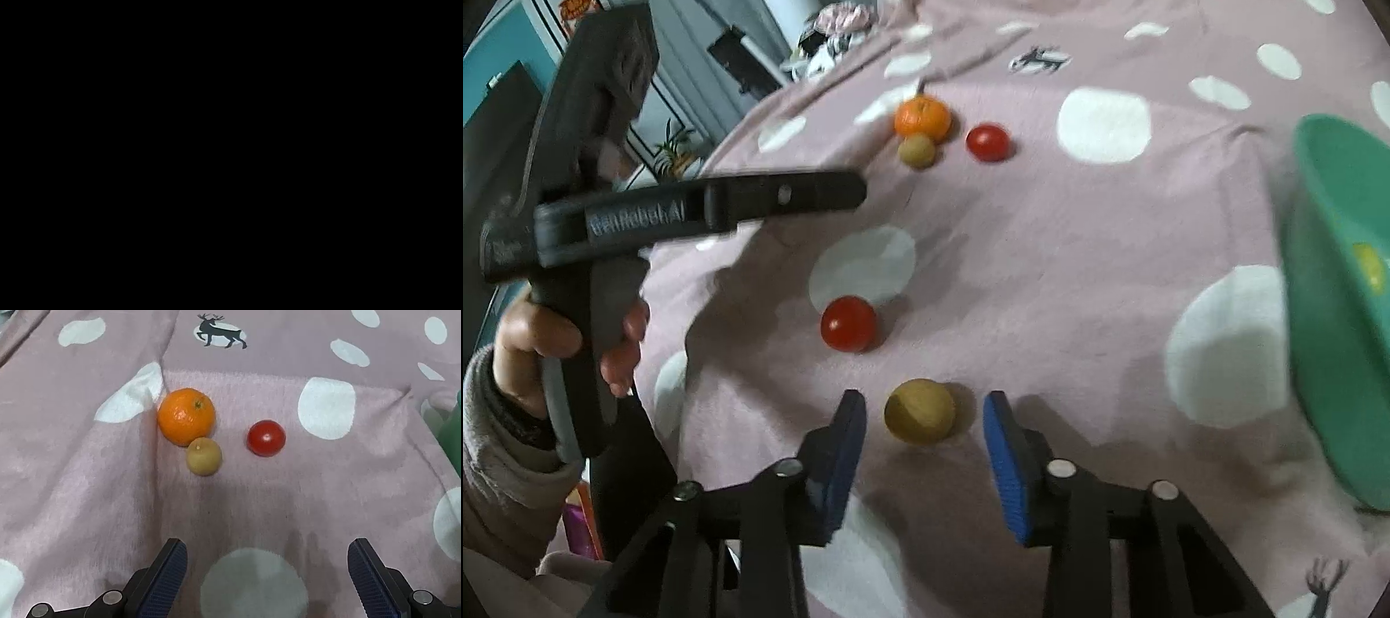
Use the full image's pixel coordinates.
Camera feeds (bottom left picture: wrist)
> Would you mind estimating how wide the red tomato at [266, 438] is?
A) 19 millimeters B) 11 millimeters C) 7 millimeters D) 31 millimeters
D
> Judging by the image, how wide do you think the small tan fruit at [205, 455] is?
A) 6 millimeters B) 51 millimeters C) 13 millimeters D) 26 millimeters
D
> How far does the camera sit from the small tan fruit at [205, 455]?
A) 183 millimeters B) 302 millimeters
A
